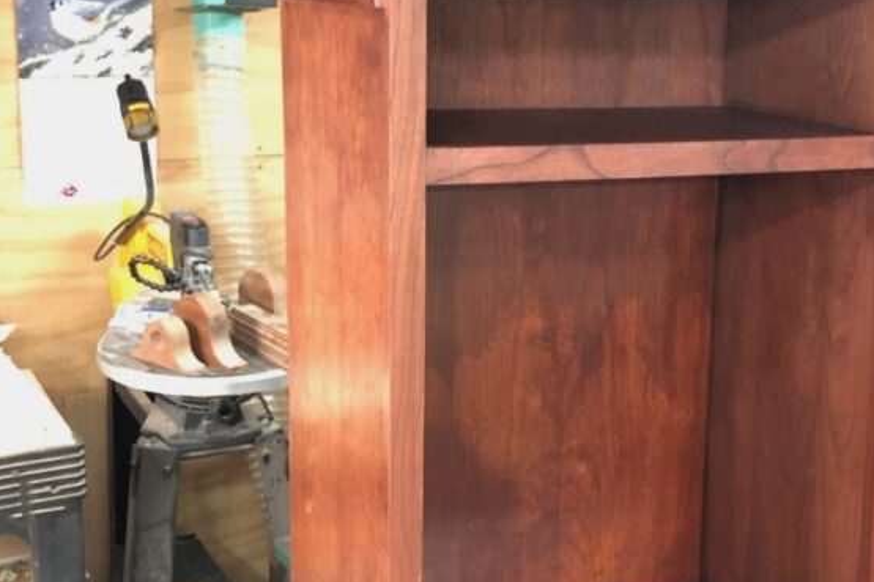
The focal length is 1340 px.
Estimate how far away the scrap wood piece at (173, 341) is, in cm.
216.0
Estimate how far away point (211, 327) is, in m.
2.186
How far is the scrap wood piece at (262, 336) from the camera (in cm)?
225.8
